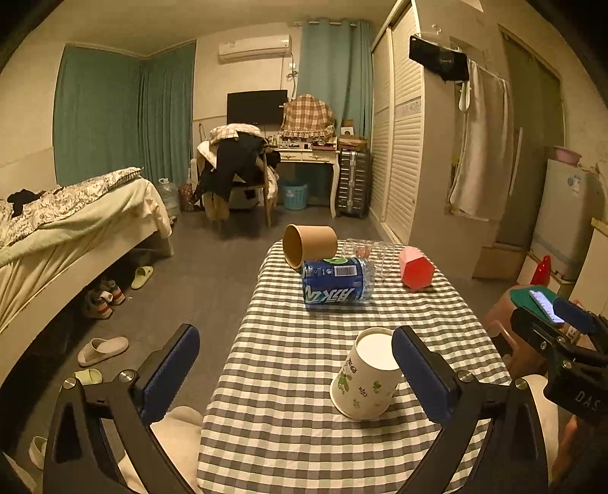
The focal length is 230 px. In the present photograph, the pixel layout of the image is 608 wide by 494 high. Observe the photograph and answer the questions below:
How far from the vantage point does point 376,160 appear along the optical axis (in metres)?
2.161

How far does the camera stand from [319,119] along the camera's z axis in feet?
7.303

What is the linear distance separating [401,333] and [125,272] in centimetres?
177.9

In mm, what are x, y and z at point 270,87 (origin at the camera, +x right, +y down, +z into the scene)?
(-290, -2040, 2203)

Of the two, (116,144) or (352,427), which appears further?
(116,144)

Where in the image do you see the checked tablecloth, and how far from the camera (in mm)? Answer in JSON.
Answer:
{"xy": [288, 380], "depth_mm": 241}

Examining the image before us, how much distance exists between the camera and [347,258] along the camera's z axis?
372mm

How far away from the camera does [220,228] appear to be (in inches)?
80.55

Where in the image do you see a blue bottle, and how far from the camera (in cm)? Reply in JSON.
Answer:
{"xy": [338, 280], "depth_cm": 34.2}

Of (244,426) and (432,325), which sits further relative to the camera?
(432,325)

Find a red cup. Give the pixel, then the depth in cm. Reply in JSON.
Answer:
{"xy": [415, 266], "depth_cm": 38.5}

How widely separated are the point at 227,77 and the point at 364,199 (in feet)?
7.484

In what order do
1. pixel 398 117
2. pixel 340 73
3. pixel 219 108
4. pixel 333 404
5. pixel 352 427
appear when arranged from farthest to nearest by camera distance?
pixel 219 108, pixel 340 73, pixel 398 117, pixel 333 404, pixel 352 427

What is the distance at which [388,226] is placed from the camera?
1902mm

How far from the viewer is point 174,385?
0.075 meters

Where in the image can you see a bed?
(68, 227)

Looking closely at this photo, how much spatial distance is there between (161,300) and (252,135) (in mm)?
1296

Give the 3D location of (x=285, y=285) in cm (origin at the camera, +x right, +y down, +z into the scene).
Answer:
(-1.8, 4.4, 41.5)

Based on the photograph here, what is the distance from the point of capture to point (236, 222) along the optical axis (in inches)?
88.13

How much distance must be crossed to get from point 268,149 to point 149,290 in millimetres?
1423

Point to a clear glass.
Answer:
(366, 251)

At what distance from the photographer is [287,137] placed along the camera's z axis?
2.285m
